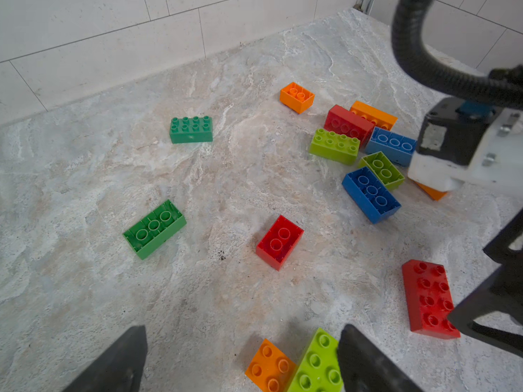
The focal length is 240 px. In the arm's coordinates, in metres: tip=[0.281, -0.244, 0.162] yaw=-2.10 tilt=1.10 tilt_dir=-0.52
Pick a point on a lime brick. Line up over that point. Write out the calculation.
Lime brick: pixel (314, 368)
Going straight down, the gripper lands at: (246, 360)
Offset right in the image: about 0.053 m
Offset up in the image: about -0.007 m
Image right, in the arm's axes = (cos(yaw), sin(yaw)) = (cos(-2.10), sin(-2.10)) = (-0.505, -0.863)
Image up, in the arm's axes = (-sin(yaw), cos(yaw)) = (0.863, -0.505)
Move = offset right * image right + offset up * image up = 0.053 * (-0.505, -0.863) + (-0.007) * (0.863, -0.505) = (-0.033, -0.042) m
Target = tip + move = (0.281, -0.244) + (-0.033, -0.042) = (0.248, -0.286) m
Length of the move = sqrt((-0.033)^2 + (-0.042)^2) = 0.053 m
Lined up before moving (within 0.02 m)? 0.053 >= 0.02, so no
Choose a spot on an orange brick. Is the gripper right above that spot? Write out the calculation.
Orange brick: pixel (268, 367)
Going straight down, the gripper lands at: (246, 360)
Offset right in the image: about 0.018 m
Offset up in the image: about -0.006 m
Image right, in the arm's axes = (cos(yaw), sin(yaw)) = (cos(-2.10), sin(-2.10)) = (-0.505, -0.863)
Image up, in the arm's axes = (-sin(yaw), cos(yaw)) = (0.863, -0.505)
Move = offset right * image right + offset up * image up = 0.018 * (-0.505, -0.863) + (-0.006) * (0.863, -0.505) = (-0.014, -0.013) m
Target = tip + move = (0.281, -0.244) + (-0.014, -0.013) = (0.267, -0.257) m
Length of the move = sqrt((-0.014)^2 + (-0.013)^2) = 0.019 m
Lined up (within 0.02 m)? 0.019 < 0.02, so yes
